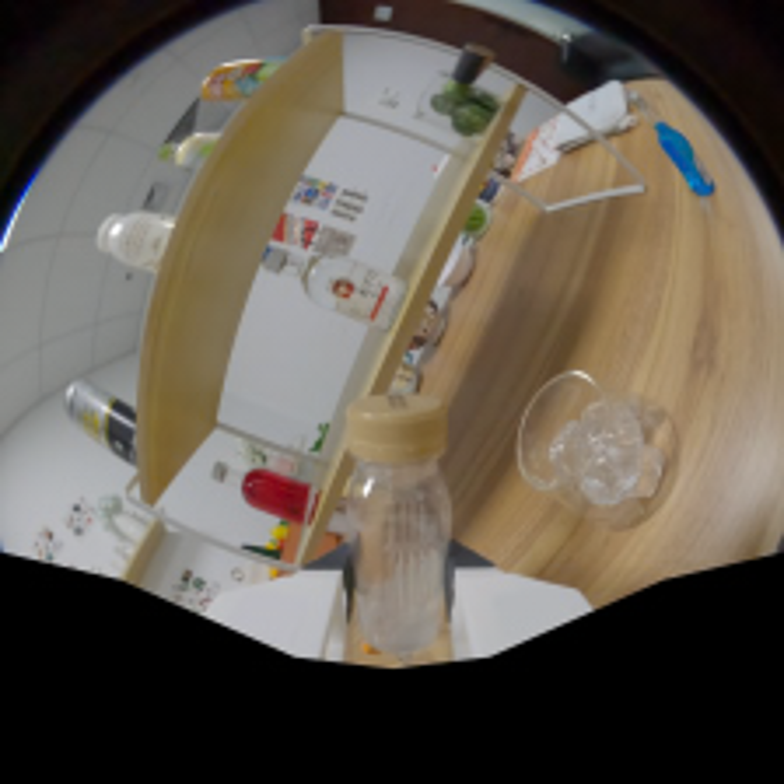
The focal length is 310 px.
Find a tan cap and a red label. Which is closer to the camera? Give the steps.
Tan cap: pixel (393, 425), depth ≈ 8.7 cm
Red label: pixel (341, 281), depth ≈ 18.3 cm
Comparison: 8.7 < 18.3
Closer to the camera: tan cap
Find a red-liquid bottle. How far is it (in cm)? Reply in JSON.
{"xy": [278, 495], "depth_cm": 23.6}
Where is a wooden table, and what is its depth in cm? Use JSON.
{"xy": [596, 281], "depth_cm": 22.6}
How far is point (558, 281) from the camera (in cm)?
28.9
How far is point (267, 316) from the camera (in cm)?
189.1
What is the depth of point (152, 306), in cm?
15.3
